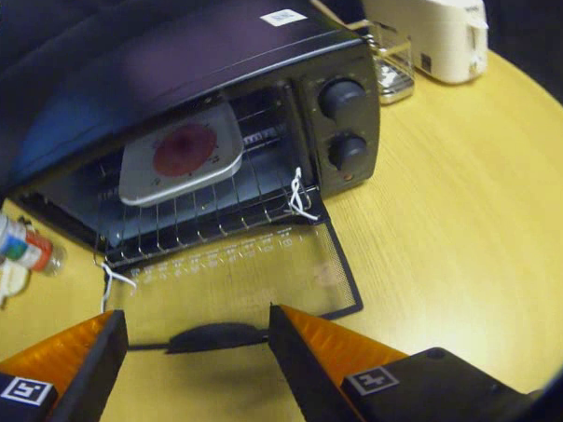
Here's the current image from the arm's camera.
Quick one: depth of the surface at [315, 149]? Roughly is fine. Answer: 24 centimeters
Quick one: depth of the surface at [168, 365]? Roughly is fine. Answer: 26 centimeters
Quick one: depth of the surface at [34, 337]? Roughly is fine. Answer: 28 centimeters
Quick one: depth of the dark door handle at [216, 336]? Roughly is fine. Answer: 27 centimeters
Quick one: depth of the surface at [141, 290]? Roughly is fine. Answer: 30 centimeters
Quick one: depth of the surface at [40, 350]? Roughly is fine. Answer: 8 centimeters
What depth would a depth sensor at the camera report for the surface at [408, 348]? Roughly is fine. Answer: 23 centimeters
